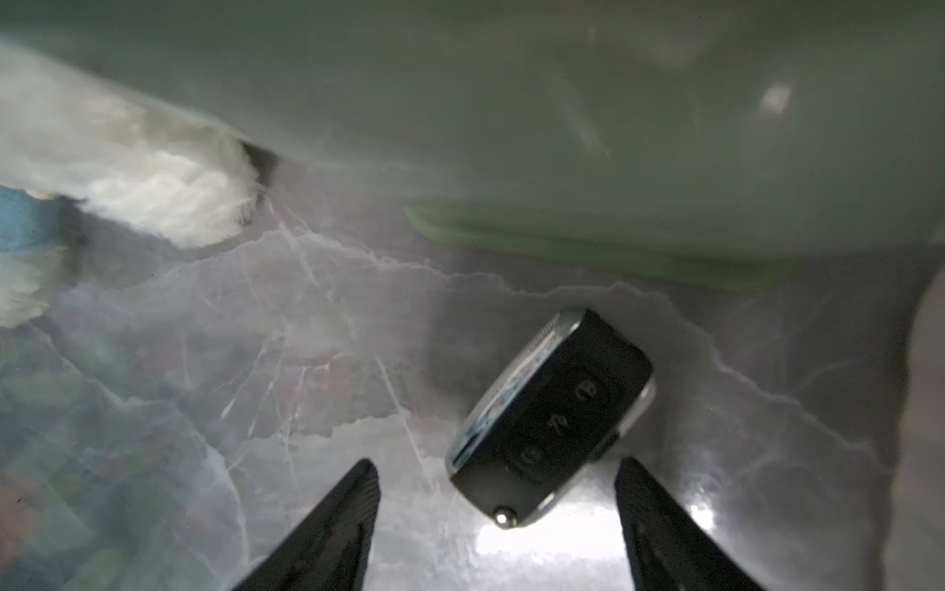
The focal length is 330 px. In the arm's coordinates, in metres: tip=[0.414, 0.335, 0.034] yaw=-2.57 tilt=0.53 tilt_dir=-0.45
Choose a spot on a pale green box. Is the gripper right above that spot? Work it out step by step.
Pale green box: at (587, 246)
Spot straight below the gripper: (486, 477)
Gap right in the image ≈ 0.027 m
Gap up in the image ≈ 0.062 m
Image right, in the arm's axes = (cos(yaw), sin(yaw)) = (cos(-2.57), sin(-2.57)) = (-0.841, -0.541)
Image up, in the arm's axes = (-sin(yaw), cos(yaw)) = (0.541, -0.841)
Move = gap right × image right + gap up × image up = 0.027 × (-0.841, -0.541) + 0.062 × (0.541, -0.841) = (0.011, -0.067) m
Goal = tip + move = (0.414, 0.335) + (0.011, -0.067) = (0.425, 0.268) m
Distance to move = √(0.011² + (-0.067)²) = 0.068 m
Lined up (within 0.02 m)? 0.068 ≥ 0.02, so no
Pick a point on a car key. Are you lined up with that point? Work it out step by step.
Car key: at (551, 419)
Spot straight below the gripper: (486, 477)
Gap right in the image ≈ 0.019 m
Gap up in the image ≈ 0.019 m
Image right, in the arm's axes = (cos(yaw), sin(yaw)) = (cos(-2.57), sin(-2.57)) = (-0.841, -0.541)
Image up, in the arm's axes = (-sin(yaw), cos(yaw)) = (0.541, -0.841)
Move = gap right × image right + gap up × image up = 0.019 × (-0.841, -0.541) + 0.019 × (0.541, -0.841) = (-0.006, -0.026) m
Goal = tip + move = (0.414, 0.335) + (-0.006, -0.026) = (0.408, 0.309) m
Distance to move = √((-0.006)² + (-0.026)²) = 0.027 m
Lined up (within 0.02 m)? 0.027 ≥ 0.02, so no
